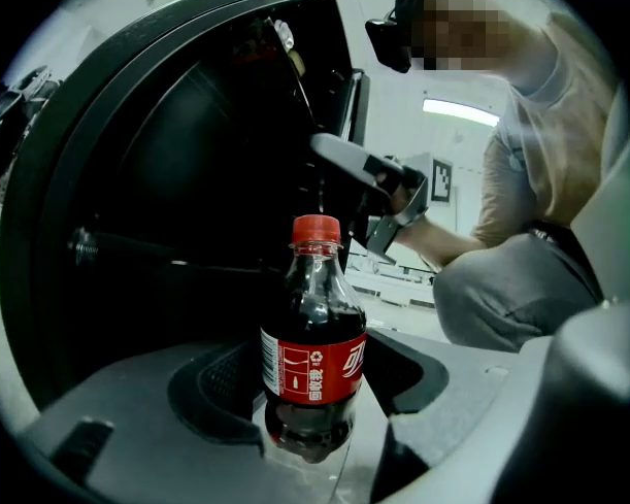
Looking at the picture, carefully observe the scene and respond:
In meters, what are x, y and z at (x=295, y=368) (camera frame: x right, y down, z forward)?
(-0.009, 0.054, 0.062)

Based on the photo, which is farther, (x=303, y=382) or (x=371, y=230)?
(x=371, y=230)

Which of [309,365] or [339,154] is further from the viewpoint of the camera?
[339,154]

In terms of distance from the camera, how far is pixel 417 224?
207mm

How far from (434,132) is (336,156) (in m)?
3.961

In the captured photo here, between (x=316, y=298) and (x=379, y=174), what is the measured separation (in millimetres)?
156

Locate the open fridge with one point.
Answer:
(159,181)

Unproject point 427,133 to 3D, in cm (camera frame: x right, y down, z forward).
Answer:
(231.2, -245.2, 233.2)

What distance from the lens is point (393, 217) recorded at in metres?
0.184

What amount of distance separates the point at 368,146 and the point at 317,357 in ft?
14.165

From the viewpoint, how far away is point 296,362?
6.2 centimetres

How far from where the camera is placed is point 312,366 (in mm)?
61

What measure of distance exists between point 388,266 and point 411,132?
298.2 centimetres

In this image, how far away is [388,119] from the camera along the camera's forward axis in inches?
92.49

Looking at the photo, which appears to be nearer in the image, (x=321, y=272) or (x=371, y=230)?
(x=321, y=272)

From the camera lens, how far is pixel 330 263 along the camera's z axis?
8.3 cm

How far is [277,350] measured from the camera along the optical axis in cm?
6.5

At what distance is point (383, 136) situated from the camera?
282.7cm

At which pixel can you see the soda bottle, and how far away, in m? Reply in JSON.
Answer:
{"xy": [316, 340], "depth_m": 0.062}
